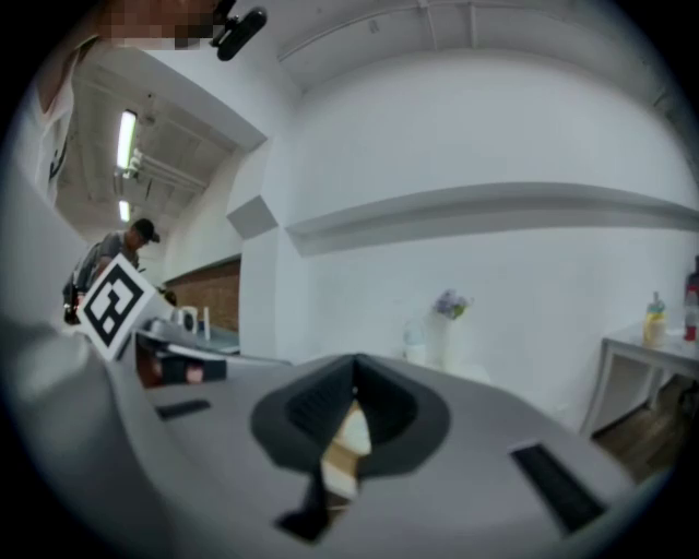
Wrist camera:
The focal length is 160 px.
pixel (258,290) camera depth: 881mm
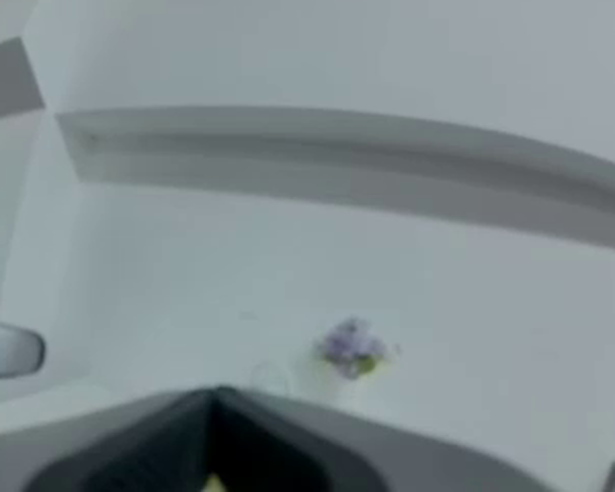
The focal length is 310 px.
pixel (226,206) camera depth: 719mm
